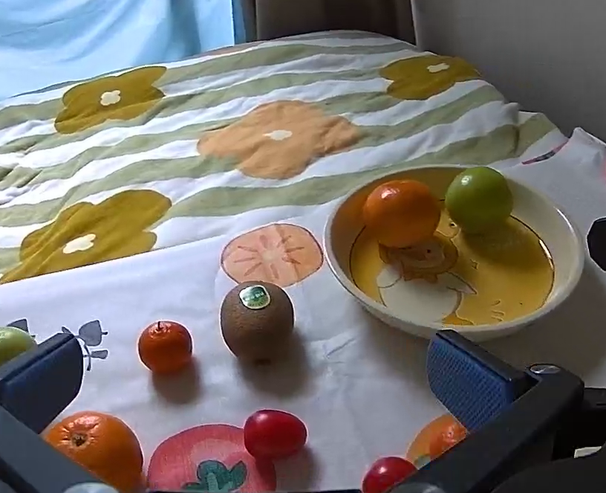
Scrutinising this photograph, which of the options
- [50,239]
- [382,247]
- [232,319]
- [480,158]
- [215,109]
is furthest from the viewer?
[215,109]

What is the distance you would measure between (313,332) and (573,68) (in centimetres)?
96.9

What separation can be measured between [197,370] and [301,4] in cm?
138.7

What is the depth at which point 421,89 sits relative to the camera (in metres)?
1.093

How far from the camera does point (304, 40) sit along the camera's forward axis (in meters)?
1.351

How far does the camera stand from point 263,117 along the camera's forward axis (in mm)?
1065

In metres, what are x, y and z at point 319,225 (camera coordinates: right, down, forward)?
(0.015, -0.018, 0.485)

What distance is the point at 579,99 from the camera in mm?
1055

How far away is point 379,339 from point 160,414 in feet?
0.507

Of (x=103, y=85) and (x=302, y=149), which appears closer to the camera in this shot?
(x=302, y=149)

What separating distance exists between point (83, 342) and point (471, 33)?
1.284 meters

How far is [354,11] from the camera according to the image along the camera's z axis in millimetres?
1570

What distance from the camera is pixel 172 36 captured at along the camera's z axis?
62.58 inches

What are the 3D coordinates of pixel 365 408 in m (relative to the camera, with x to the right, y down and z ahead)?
(0.040, 0.100, 0.333)

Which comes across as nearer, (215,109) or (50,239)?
(50,239)

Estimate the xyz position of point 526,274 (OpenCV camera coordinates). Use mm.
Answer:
(172, 23, 403)

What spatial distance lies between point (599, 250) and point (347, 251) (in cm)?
26.0

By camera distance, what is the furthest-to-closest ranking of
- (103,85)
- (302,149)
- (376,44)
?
(376,44) → (103,85) → (302,149)

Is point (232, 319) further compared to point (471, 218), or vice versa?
point (471, 218)

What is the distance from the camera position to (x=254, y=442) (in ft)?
0.977

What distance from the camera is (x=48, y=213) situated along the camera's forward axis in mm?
887

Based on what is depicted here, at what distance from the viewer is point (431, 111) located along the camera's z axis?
40.29 inches

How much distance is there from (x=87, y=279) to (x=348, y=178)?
523mm
